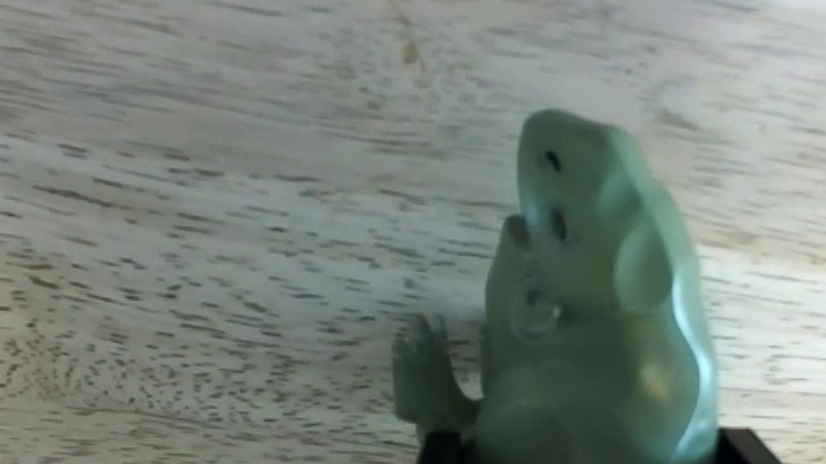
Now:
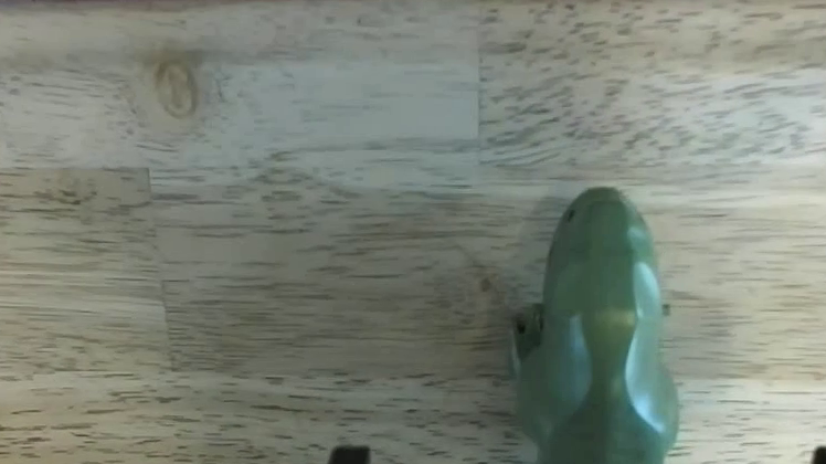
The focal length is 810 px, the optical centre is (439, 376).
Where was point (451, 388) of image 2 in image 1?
[338, 204]
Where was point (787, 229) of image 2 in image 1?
out of view
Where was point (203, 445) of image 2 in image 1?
out of view
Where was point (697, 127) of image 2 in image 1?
out of view
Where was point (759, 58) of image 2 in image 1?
out of view
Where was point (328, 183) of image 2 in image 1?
out of view
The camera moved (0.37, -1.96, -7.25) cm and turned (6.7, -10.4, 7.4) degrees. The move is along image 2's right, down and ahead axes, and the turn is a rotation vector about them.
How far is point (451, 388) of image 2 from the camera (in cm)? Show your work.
Same point in image 1: (338, 204)
Lens distortion: small
Without the rotation = (338, 204) rotated by (-6.7, 10.4, -7.4) degrees = (471, 307)
Shift in y = 307 - 388 = -81 px
Pixels from centre = 307 - 376 = -69 px
Depth = (focal length · move down - pixels from centre · move ahead) / shift = (810 · (-1.96) - (-69) · (-7.25)) / (-81) = (-1587.6 - 500.25) / (-81) = -2087.85 / (-81) = 25.8 cm
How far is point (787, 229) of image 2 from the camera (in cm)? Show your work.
Same point in image 1: out of view, so can't triangulate
Depth by eye ≈ 23.5 cm
